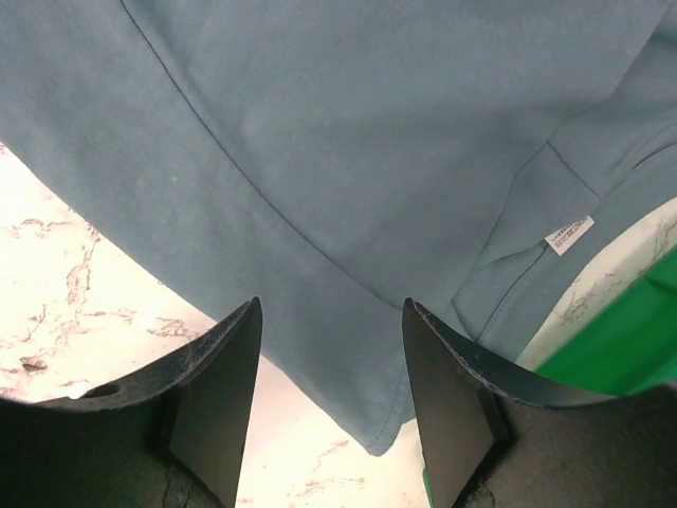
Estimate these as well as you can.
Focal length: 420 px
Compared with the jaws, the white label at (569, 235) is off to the right.
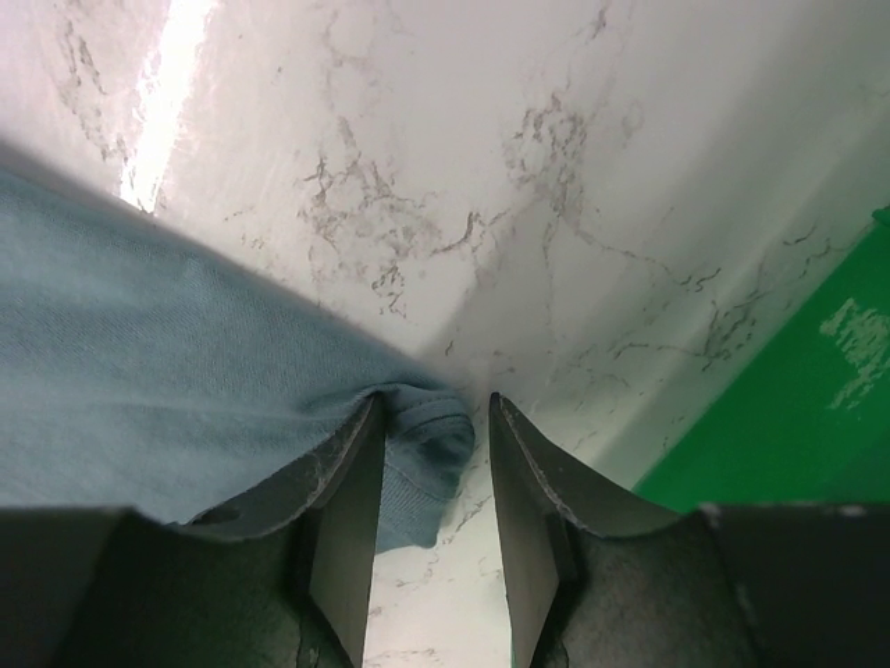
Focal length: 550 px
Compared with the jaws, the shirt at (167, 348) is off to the left.
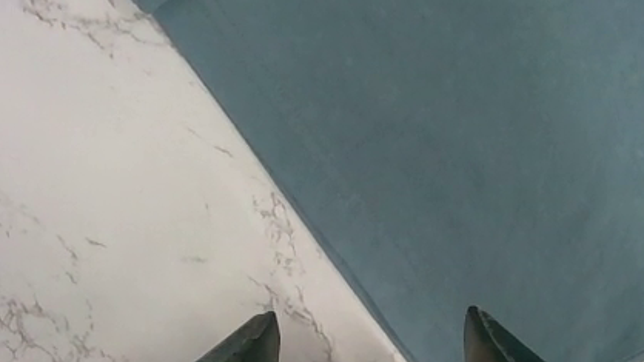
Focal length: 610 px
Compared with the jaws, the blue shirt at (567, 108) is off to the right.
